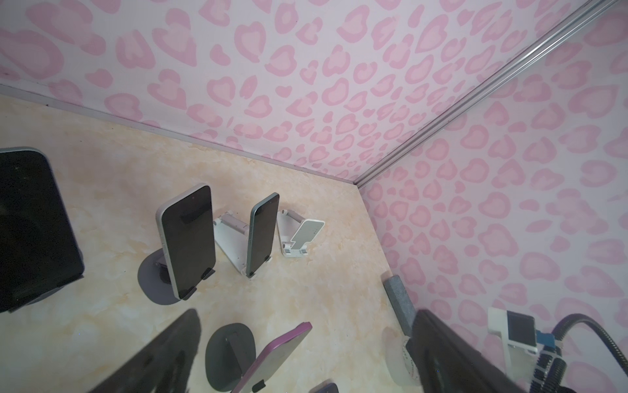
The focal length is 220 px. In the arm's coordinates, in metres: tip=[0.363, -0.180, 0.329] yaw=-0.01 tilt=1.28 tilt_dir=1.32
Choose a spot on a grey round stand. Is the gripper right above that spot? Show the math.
Grey round stand: at (153, 279)
Where the gripper would land: (150, 376)
Offset right in the image ~ -0.042 m
Offset up in the image ~ 0.108 m
Image right, in the arm's axes = (cos(yaw), sin(yaw)) = (cos(-0.01), sin(-0.01)) = (1.000, -0.010)
Image up, in the arm's axes = (-sin(yaw), cos(yaw)) = (0.010, 1.000)
Move = offset right * image right + offset up * image up = -0.042 * (1.000, -0.010) + 0.108 * (0.010, 1.000) = (-0.041, 0.108) m
New position = tip + move = (0.363, -0.180) + (-0.041, 0.108) = (0.322, -0.072) m
Distance to move = sqrt((-0.041)**2 + 0.108**2) = 0.116 m
Lined up (within 0.02 m)? 0.116 >= 0.02, so no
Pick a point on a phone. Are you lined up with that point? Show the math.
Phone: at (186, 215)
Where the gripper would land: (150, 376)
Offset right in the image ~ -0.047 m (as if seen from straight overhead; perspective puts the point's pixel right of the landing spot)
Offset up in the image ~ 0.129 m
Image right, in the arm's axes = (cos(yaw), sin(yaw)) = (cos(-0.01), sin(-0.01)) = (1.000, -0.010)
Image up, in the arm's axes = (-sin(yaw), cos(yaw)) = (0.010, 1.000)
Move = offset right * image right + offset up * image up = -0.047 * (1.000, -0.010) + 0.129 * (0.010, 1.000) = (-0.046, 0.129) m
New position = tip + move = (0.363, -0.180) + (-0.046, 0.129) = (0.317, -0.051) m
Distance to move = sqrt((-0.046)**2 + 0.129**2) = 0.137 m
Lined up (within 0.02 m)? 0.137 >= 0.02, so no
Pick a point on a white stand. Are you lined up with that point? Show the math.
White stand: at (299, 230)
Where the gripper would land: (150, 376)
Offset right in the image ~ 0.175 m
Offset up in the image ~ 0.241 m
Image right, in the arm's axes = (cos(yaw), sin(yaw)) = (cos(-0.01), sin(-0.01)) = (1.000, -0.010)
Image up, in the arm's axes = (-sin(yaw), cos(yaw)) = (0.010, 1.000)
Move = offset right * image right + offset up * image up = 0.175 * (1.000, -0.010) + 0.241 * (0.010, 1.000) = (0.177, 0.239) m
New position = tip + move = (0.363, -0.180) + (0.177, 0.239) = (0.540, 0.059) m
Distance to move = sqrt(0.177**2 + 0.239**2) = 0.297 m
Lined up (within 0.02 m)? 0.297 >= 0.02, so no
